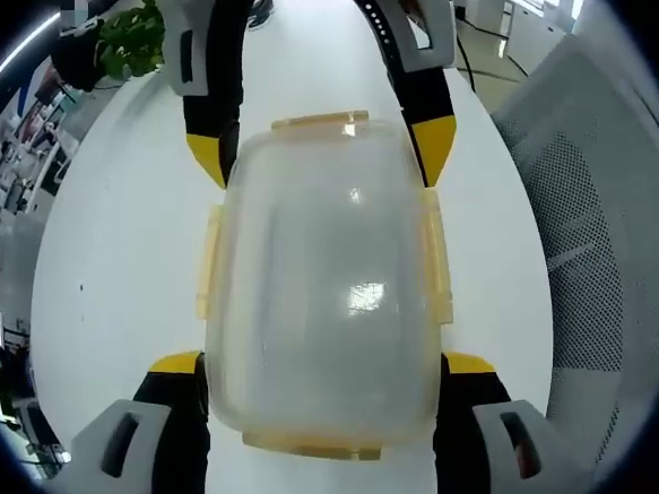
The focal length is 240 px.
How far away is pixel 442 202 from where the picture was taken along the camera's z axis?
0.18 metres

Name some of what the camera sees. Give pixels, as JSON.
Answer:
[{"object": "container", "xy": [322, 292]}, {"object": "plain white table", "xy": [113, 252]}]

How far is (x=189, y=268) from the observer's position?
201mm

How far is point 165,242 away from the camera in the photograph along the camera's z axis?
217 millimetres

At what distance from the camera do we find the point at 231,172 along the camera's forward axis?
13.0 cm

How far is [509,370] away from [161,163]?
0.46 metres

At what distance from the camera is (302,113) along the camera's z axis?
0.798 feet

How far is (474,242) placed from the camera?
0.17 metres

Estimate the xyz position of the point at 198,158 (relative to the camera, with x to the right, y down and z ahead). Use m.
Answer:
(-0.073, -0.048, 0.112)

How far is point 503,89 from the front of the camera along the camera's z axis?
1205mm

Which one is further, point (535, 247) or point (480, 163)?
point (480, 163)

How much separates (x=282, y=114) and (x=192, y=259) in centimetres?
18.9

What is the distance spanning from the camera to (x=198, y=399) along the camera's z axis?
0.213ft

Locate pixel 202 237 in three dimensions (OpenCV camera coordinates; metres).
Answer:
(-0.122, -0.008, 0.208)

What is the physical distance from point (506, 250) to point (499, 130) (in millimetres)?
153

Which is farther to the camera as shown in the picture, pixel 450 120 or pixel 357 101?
pixel 357 101

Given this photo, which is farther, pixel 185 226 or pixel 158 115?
pixel 158 115

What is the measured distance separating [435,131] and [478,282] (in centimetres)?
12.3
